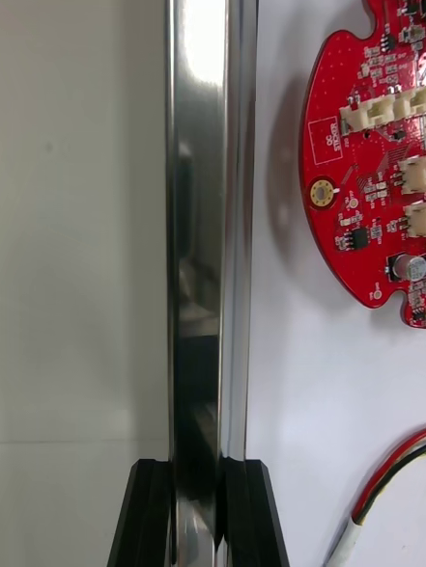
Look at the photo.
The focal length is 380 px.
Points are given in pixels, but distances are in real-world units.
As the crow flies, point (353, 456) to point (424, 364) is 40 millimeters.
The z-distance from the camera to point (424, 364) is 127 millimeters.
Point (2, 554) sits 133 millimeters from the camera.
